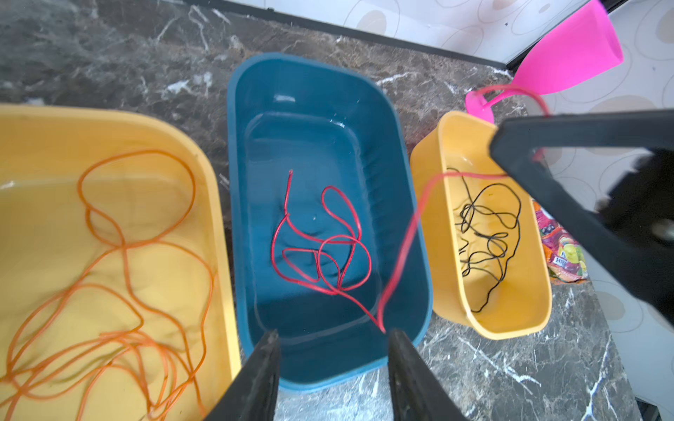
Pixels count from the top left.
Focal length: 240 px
left/right shift for the blue tray at pixel column 312, row 120 = Left: 0.8 inches.
the blue tray at pixel column 312, row 120 offset above or below gripper aim (wrist camera) = Up: 2.1 inches.
jaw tips to the blue tray at pixel column 312, row 120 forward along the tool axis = 8.8 inches.
